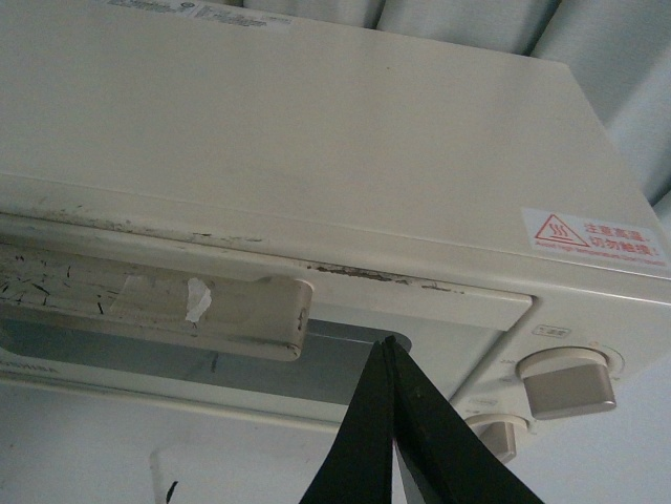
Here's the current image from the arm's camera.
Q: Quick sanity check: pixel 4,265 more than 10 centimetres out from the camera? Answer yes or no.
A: yes
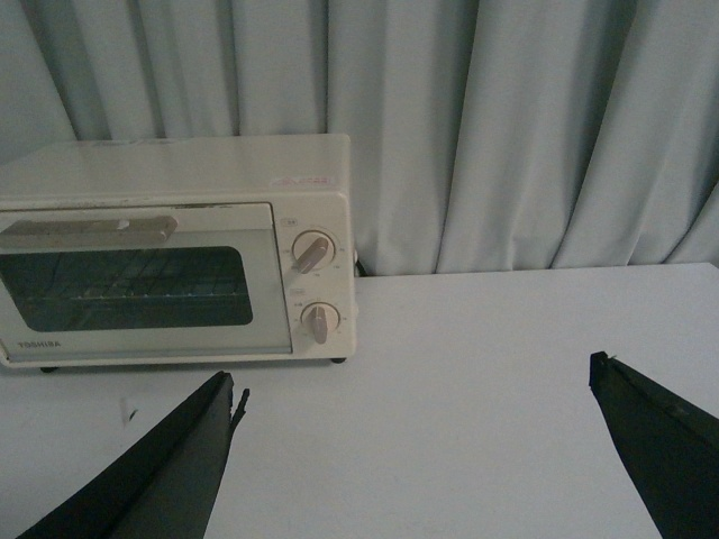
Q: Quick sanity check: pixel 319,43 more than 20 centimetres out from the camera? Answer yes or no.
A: yes
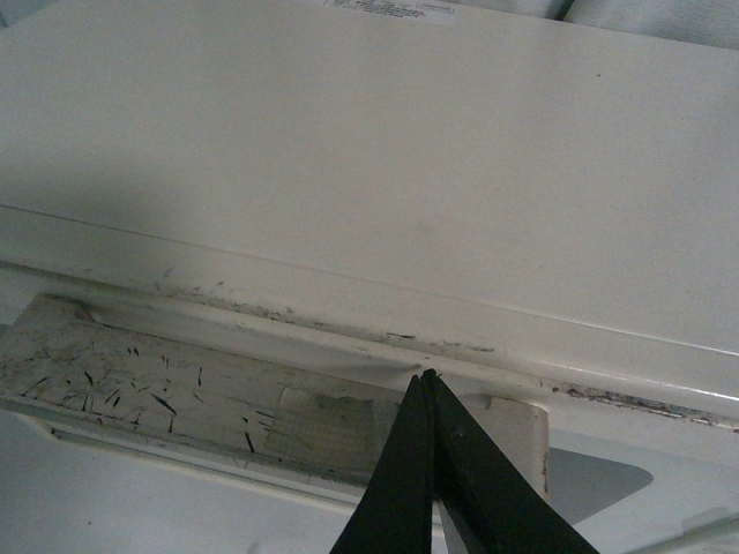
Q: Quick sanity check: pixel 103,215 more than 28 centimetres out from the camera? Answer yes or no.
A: no
